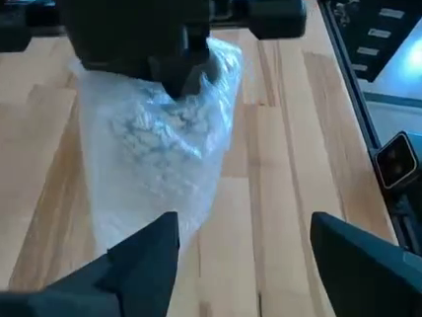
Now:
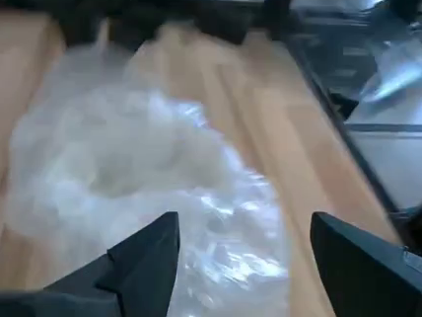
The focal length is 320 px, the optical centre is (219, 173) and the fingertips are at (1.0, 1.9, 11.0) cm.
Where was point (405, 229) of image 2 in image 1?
[376, 159]
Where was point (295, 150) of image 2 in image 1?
[304, 90]
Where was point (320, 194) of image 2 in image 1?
[319, 137]
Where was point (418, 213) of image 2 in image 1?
[387, 145]
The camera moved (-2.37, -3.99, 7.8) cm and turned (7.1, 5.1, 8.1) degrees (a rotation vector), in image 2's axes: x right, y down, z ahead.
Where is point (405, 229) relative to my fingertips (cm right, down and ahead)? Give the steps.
Same point in image 1: (376, 159)
Lens distortion: small
With the camera's turn undone = (376, 159) rotated by (-7.1, -5.1, -8.1) degrees = (341, 179)
Parallax in x = 341 - 405 = -64 px
Pixels from centre = 341 - 219 = 122 px
Depth = (focal length * move right - pixels from centre * move ahead) / parallax = (320 * (-2.37) - 122 * 7.8) / (-64) = (-758.4 - 951.6) / (-64) = -1710 / (-64) = 26.7 cm
Right of the camera ≈ 15.7 cm
Down from the camera ≈ 4.7 cm
Offset = (right, down, depth) - fingertips = (15.7, 4.7, 26.7) - (1.0, 1.9, 11.0) = (14.7, 2.8, 15.7) cm
Between the fingers? no
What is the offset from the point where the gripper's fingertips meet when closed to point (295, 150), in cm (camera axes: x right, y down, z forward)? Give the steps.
Same point in image 1: (304, 90)
Lens distortion: small
With the camera's turn undone = (304, 90) rotated by (-7.1, -5.1, -8.1) degrees = (263, 124)
Parallax in x = 263 - 295 = -32 px
Pixels from centre = 263 - 219 = 44 px
Depth = (focal length * move right - pixels from centre * move ahead) / parallax = (320 * (-2.37) - 44 * 7.8) / (-32) = (-758.4 - 343.2) / (-32) = -1101.6 / (-32) = 34.4 cm
Right of the camera = (x - centre x) * depth / focal length = (295 - 219) * 34.4 / 320 = 8.2 cm
Down from the camera = (y - centre y) * depth / focal length = (150 - 173) * 34.4 / 320 = -2.5 cm
Offset = (right, down, depth) - fingertips = (8.2, -2.5, 34.4) - (1.0, 1.9, 11.0) = (7.2, -4.4, 23.4) cm
Between the fingers? no
